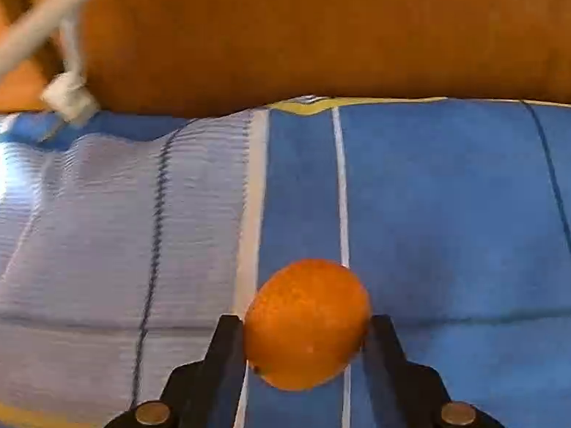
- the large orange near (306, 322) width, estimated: 38 millimeters
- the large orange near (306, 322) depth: 113 millimeters
